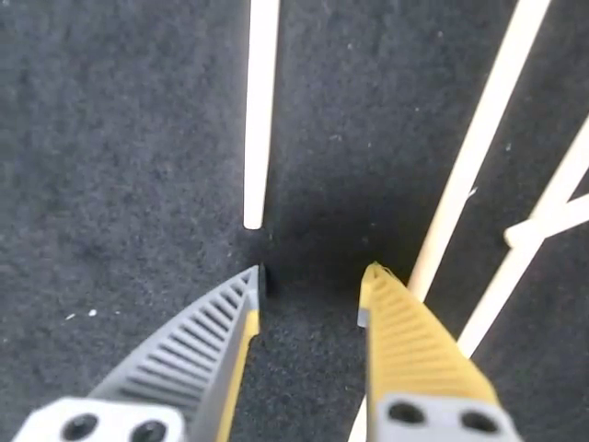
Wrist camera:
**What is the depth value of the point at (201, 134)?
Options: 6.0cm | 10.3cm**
10.3cm

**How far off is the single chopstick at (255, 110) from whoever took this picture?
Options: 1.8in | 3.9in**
3.9in

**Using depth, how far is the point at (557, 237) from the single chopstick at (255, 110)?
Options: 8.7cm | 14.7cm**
8.7cm

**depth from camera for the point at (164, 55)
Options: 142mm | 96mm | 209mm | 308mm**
96mm

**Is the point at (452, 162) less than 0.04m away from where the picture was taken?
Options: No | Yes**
No

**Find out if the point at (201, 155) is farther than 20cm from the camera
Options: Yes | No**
No

